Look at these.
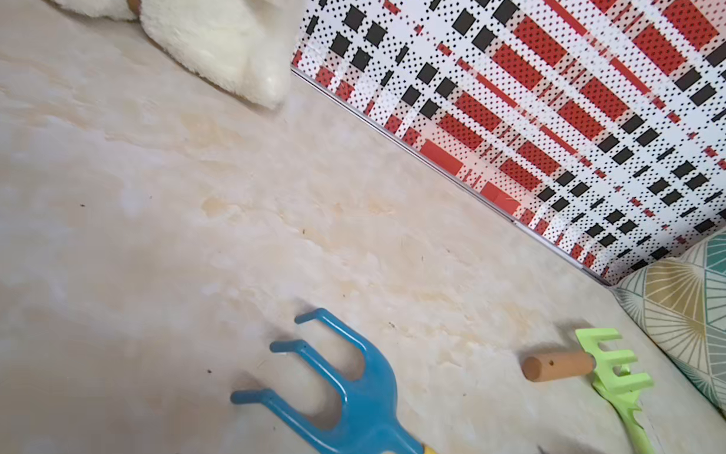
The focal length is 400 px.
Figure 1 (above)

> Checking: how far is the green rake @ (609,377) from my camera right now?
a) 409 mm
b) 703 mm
a
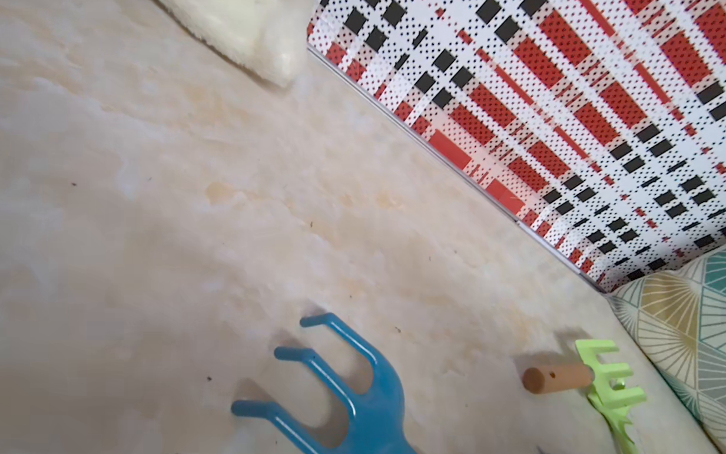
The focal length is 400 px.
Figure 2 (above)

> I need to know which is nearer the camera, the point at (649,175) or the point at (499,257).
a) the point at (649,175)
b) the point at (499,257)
b
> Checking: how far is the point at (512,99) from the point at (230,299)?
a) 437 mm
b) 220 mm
a
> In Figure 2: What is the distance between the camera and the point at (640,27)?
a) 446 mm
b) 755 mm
a
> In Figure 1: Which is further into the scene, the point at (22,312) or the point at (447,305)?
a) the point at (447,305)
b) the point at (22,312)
a
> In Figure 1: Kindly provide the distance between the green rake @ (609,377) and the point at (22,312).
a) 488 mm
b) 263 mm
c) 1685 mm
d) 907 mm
a
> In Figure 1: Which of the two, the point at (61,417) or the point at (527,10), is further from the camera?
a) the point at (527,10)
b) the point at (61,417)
a
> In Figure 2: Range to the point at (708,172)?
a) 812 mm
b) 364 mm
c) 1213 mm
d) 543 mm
d
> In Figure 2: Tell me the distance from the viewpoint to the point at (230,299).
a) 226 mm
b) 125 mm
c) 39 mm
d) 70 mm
a
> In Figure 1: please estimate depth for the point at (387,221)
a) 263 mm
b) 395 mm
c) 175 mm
b
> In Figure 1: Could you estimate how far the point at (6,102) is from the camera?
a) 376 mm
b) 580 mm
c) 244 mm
c
